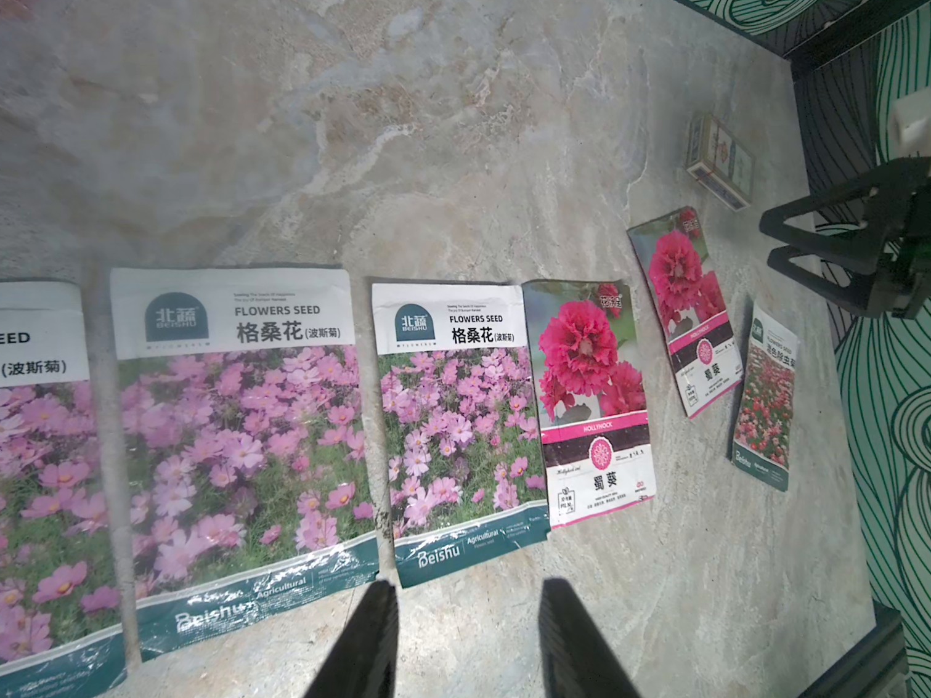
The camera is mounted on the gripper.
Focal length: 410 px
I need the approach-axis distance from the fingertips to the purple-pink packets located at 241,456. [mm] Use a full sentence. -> Ignoring sideways offset, the purple-pink packets located at 241,456 are ahead of the fingertips along the tool axis by 108 mm.
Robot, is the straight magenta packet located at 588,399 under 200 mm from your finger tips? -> No
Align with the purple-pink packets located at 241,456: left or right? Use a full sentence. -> In the photo, the purple-pink packets located at 241,456 are found to the left of the gripper.
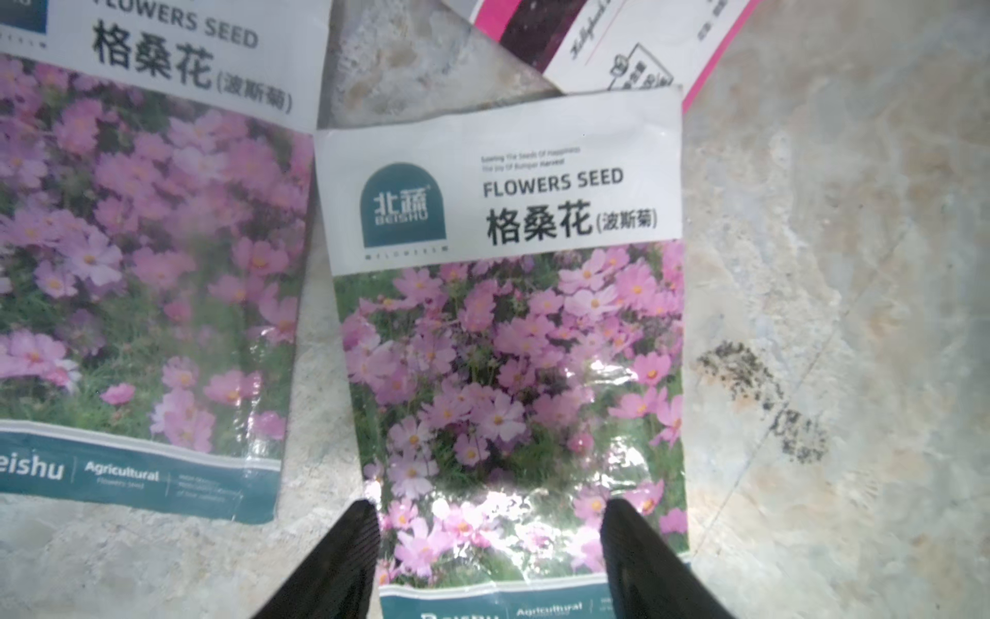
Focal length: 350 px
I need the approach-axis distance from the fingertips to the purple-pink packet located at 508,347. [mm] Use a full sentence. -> Ignoring sideways offset, the purple-pink packet located at 508,347 is ahead of the fingertips along the tool axis by 38 mm.
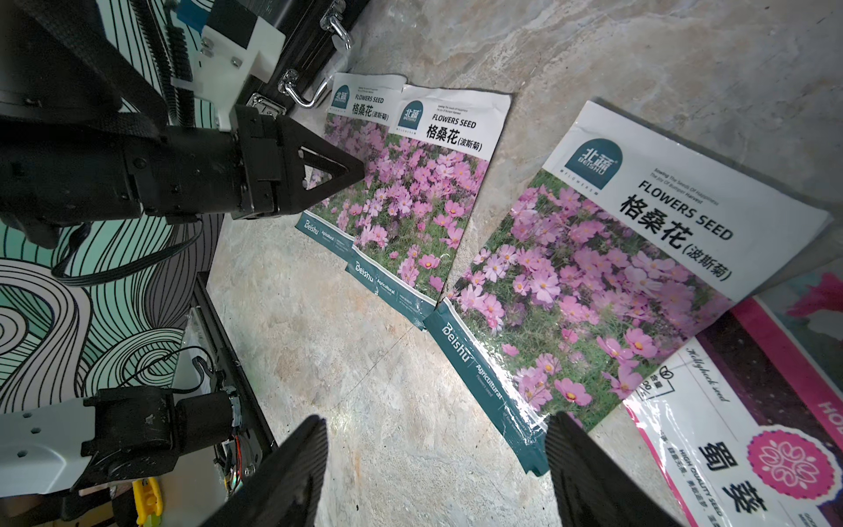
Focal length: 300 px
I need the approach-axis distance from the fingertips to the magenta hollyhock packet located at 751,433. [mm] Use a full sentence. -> Ignoring sideways offset, the magenta hollyhock packet located at 751,433 is ahead of the fingertips along the tool axis by 18 mm.
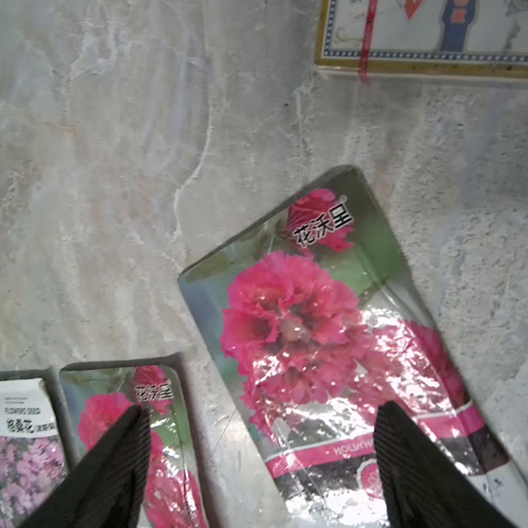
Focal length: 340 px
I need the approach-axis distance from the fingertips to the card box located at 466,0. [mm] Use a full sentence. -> Ignoring sideways offset, the card box located at 466,0 is ahead of the fingertips along the tool axis by 73 mm.
